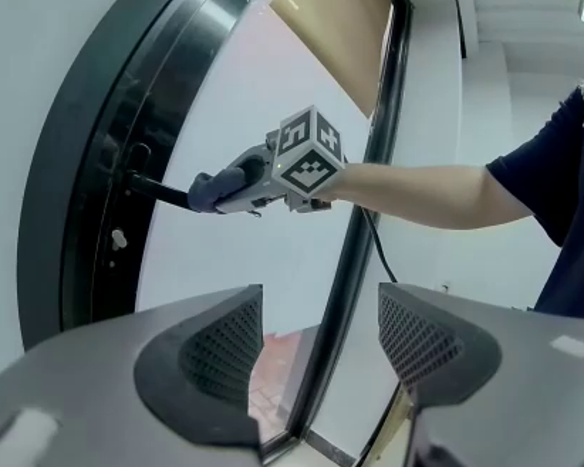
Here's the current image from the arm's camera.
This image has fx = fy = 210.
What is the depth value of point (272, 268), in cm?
60.0 centimeters
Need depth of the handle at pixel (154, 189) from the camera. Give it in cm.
28.2 centimeters
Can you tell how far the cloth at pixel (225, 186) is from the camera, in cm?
28.2 centimeters
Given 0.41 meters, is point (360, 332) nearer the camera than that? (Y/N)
N
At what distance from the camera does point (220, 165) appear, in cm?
41.2 centimeters
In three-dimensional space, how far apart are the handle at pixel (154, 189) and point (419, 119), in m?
1.073 meters
